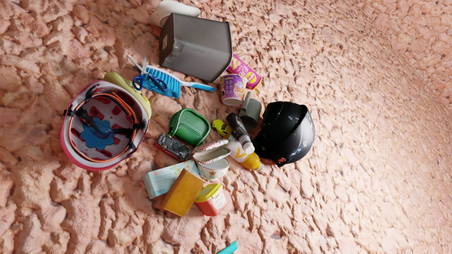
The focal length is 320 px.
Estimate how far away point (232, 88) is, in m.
1.229
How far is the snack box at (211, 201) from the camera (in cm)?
105.2
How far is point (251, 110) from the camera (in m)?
1.243
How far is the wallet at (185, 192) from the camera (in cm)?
98.4
